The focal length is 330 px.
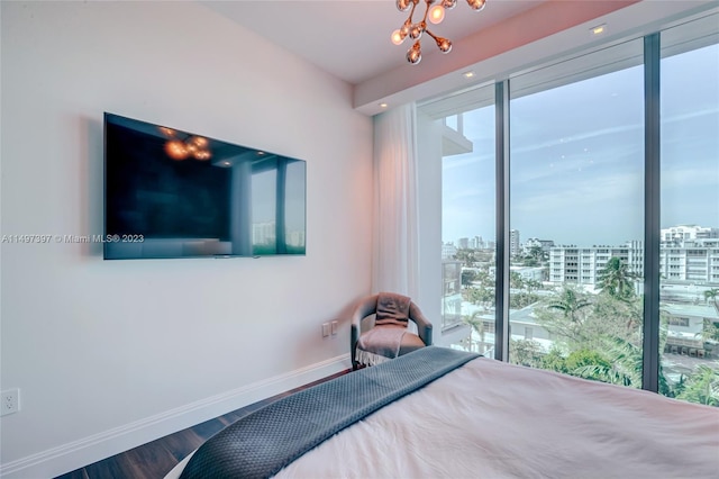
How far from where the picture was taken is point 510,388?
1427 mm

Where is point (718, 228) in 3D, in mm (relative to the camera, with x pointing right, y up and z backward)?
(2336, 69, -2133)

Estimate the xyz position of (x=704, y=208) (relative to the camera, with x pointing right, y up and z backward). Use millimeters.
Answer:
(2281, 204, -2164)

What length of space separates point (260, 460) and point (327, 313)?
2.21m

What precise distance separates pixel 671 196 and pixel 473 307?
5.51 feet

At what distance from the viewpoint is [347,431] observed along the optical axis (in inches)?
43.6

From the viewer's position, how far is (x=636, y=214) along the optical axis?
2.38 metres

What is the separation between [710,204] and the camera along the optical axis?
215cm

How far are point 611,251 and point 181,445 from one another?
3.25 meters

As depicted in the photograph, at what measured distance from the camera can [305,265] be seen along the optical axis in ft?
9.66

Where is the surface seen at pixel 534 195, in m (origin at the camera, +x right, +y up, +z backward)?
(1.50, 0.38, -2.82)

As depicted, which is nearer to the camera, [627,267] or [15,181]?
[15,181]

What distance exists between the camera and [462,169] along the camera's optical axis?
10.8 feet

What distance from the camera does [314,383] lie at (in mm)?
2939

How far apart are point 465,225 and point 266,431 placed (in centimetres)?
267

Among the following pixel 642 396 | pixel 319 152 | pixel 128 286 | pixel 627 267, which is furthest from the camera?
pixel 319 152

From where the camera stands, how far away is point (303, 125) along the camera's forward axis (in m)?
2.94

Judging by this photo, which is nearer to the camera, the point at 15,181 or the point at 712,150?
the point at 15,181

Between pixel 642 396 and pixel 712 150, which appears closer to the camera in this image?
pixel 642 396

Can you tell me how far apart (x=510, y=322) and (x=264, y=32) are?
3167 millimetres

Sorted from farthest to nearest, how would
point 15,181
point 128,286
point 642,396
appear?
1. point 128,286
2. point 15,181
3. point 642,396

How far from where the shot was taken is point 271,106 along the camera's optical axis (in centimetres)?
270

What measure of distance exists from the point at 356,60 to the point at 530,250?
7.47 ft
